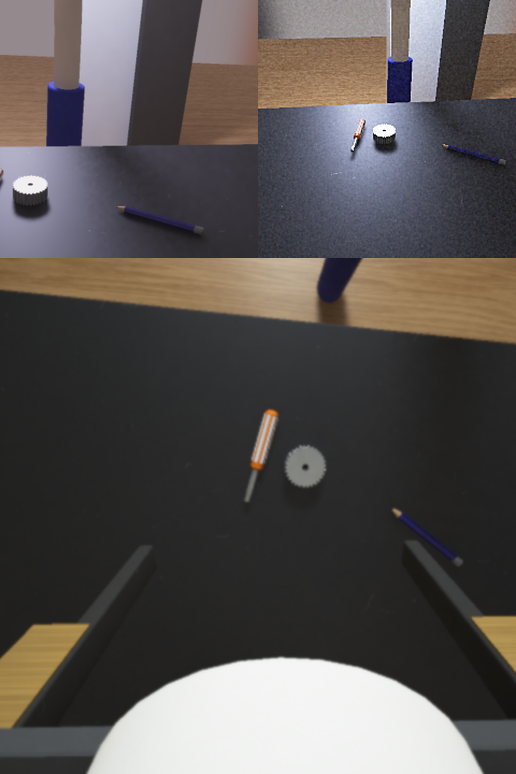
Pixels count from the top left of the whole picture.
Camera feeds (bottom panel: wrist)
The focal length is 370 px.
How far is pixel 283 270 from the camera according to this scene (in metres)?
1.22

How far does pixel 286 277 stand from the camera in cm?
122.9

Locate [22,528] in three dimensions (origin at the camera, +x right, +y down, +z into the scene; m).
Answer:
(-0.311, 0.017, 0.507)

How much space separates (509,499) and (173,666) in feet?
1.71

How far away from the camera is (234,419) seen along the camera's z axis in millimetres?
450

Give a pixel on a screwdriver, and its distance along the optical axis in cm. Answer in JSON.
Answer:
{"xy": [262, 449], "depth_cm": 44.3}

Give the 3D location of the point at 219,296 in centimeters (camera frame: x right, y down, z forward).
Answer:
(-12.7, -73.8, 125.7)

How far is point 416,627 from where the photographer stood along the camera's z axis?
51.8 cm

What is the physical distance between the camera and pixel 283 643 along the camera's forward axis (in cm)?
53.8

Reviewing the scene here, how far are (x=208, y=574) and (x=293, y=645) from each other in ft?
0.54

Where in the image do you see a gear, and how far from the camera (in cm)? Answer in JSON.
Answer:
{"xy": [304, 458], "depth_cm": 43.9}

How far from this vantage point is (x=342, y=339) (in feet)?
1.37

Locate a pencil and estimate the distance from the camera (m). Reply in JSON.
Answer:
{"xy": [427, 537], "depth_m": 0.470}

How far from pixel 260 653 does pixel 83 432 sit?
1.258 feet

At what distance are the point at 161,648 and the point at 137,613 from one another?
66mm

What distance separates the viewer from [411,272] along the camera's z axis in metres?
1.20

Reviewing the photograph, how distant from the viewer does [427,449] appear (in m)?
0.45
